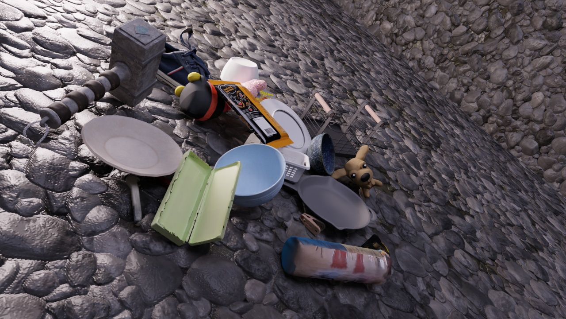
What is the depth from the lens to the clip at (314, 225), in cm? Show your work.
Opposite edges: (302, 213), (321, 231)
Actual size parallel to the image plane: about 5.9 cm
Size in the image = sqrt((321 - 302)^2 + (231 - 213)^2) = 26 px
Focal length: about 410 px
Depth = focal length * actual size / size in the image = 410 * 5.9 / 26 = 93.0 cm
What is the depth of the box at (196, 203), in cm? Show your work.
Opposite edges: (201, 158), (177, 245)
Actual size parallel to the image plane: about 16.2 cm
Size in the image = sqrt((201 - 177)^2 + (245 - 158)^2) = 90 px
Depth = focal length * actual size / size in the image = 410 * 16.2 / 90 = 73.8 cm
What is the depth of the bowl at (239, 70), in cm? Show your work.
Opposite edges: (221, 71), (258, 76)
Actual size parallel to the image plane: about 11.3 cm
Size in the image = sqrt((258 - 221)^2 + (76 - 71)^2) = 37 px
Depth = focal length * actual size / size in the image = 410 * 11.3 / 37 = 125.2 cm
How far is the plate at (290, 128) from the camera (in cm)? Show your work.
Opposite edges: (271, 98), (304, 153)
Actual size parallel to the image plane: about 17.6 cm
Size in the image = sqrt((304 - 271)^2 + (153 - 98)^2) = 64 px
Depth = focal length * actual size / size in the image = 410 * 17.6 / 64 = 112.8 cm
